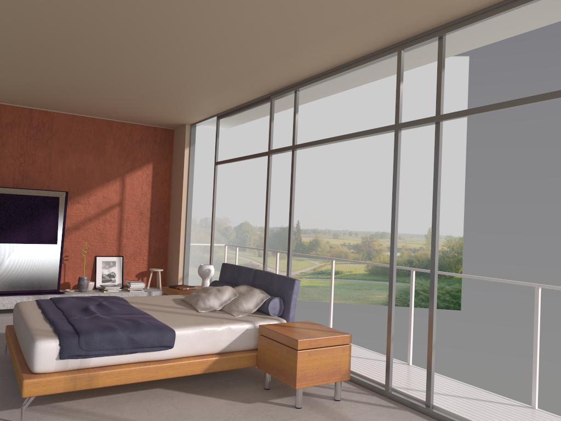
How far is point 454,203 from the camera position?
24211mm

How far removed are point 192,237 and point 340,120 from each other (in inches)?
389

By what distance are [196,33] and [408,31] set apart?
186 cm

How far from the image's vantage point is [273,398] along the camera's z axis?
4.14 metres

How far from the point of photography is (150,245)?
8.69 metres

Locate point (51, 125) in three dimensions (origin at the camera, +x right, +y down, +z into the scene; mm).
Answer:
(-3684, -1372, 7826)

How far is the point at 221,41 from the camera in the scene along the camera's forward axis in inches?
178

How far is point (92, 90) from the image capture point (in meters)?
6.47

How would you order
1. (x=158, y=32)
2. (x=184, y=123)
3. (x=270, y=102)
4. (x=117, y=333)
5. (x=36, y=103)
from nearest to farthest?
1. (x=117, y=333)
2. (x=158, y=32)
3. (x=270, y=102)
4. (x=36, y=103)
5. (x=184, y=123)

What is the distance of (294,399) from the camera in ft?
13.6

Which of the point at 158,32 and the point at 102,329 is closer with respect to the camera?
the point at 102,329

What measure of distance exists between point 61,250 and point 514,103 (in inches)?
260

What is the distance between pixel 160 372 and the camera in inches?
155

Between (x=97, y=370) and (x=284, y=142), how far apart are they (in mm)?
22246

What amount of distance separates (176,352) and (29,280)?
4.26 metres

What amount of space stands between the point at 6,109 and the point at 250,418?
6342mm

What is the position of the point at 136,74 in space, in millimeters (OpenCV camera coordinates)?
(-1693, -1590, 5697)

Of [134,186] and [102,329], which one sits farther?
[134,186]

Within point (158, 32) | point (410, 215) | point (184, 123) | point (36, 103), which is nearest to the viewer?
point (158, 32)

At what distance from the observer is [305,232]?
82.2 feet

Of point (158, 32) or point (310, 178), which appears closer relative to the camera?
point (158, 32)

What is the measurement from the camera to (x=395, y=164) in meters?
4.33

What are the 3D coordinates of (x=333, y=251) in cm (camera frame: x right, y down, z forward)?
(273, 212, 2485)
